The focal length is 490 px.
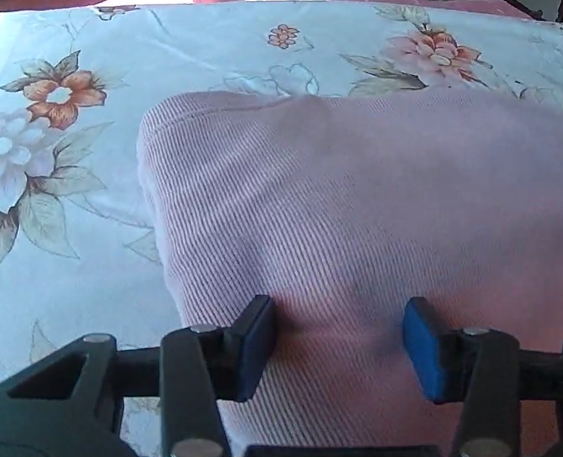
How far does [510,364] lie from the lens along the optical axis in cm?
8.3

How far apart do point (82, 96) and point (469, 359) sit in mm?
263

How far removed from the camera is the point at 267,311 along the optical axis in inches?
5.18

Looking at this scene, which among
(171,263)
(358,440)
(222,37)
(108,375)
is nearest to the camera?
(108,375)

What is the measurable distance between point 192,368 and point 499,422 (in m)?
0.06

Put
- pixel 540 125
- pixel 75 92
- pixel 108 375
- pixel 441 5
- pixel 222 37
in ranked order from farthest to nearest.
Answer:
pixel 441 5, pixel 222 37, pixel 75 92, pixel 540 125, pixel 108 375

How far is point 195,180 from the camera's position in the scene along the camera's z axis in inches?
6.76

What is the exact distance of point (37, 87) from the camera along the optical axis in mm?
277

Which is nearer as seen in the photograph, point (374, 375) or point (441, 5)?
point (374, 375)

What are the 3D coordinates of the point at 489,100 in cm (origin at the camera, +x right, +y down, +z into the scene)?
(11.6, -7.1, 25.1)

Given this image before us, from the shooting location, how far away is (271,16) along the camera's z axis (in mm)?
375

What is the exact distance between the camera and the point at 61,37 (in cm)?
32.2

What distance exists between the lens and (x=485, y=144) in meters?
0.22

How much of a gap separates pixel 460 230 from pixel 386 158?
4.3cm

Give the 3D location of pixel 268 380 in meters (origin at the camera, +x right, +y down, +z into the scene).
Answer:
(-0.004, 0.042, 0.130)

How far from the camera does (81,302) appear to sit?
182 millimetres

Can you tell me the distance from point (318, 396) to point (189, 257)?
2.41 inches

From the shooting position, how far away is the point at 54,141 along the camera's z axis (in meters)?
0.24

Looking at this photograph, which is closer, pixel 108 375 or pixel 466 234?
pixel 108 375

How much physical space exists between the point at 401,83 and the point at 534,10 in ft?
10.41

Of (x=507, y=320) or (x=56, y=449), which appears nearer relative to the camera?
(x=56, y=449)

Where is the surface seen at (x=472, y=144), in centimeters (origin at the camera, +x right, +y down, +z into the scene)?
(8.9, -3.9, 21.5)

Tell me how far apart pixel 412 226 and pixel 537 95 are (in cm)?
25.3
